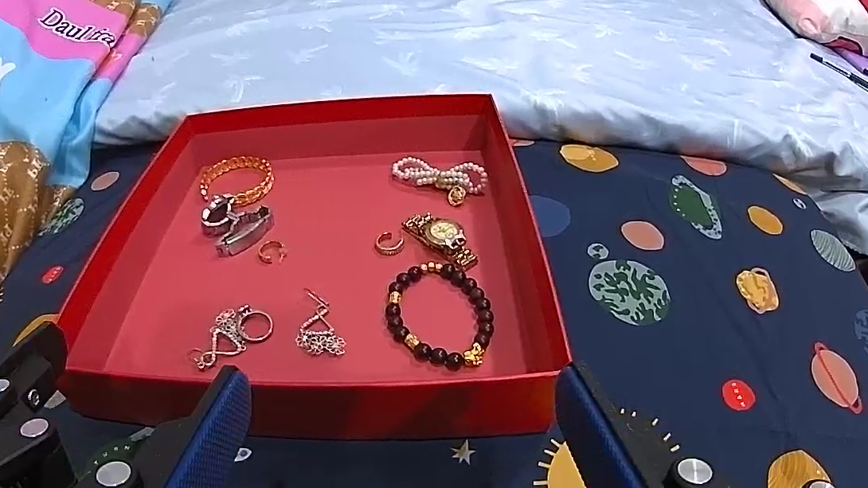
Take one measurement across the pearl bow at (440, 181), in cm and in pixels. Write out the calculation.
Real size ≈ 6.8 cm
Edge pixels: (391, 177), (487, 186)
Apparent size = √((487 - 391)² + (186 - 177)²) = 96 px
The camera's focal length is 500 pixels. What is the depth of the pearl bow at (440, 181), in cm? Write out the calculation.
Distance from the camera = focal length · real size / apparent size = 500 · 6.8 / 96 = 35.4 cm
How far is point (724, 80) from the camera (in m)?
0.417
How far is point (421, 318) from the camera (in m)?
0.257
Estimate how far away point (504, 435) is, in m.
0.205
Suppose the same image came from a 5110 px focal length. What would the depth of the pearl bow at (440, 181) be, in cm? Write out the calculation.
Distance from the camera = focal length · real size / apparent size = 5110 · 6.8 / 96 = 362.0 cm
